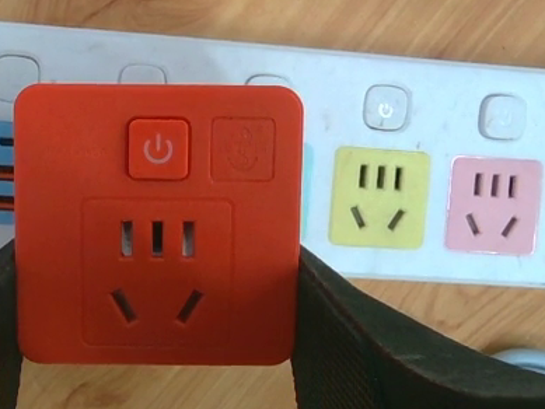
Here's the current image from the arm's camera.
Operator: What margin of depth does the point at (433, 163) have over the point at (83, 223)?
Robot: That's about 0.105 m.
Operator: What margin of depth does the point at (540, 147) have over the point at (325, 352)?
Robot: That's about 0.121 m.
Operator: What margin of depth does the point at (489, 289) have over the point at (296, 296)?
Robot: That's about 0.139 m.
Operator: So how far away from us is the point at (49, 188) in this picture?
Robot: Somewhere near 0.115 m.
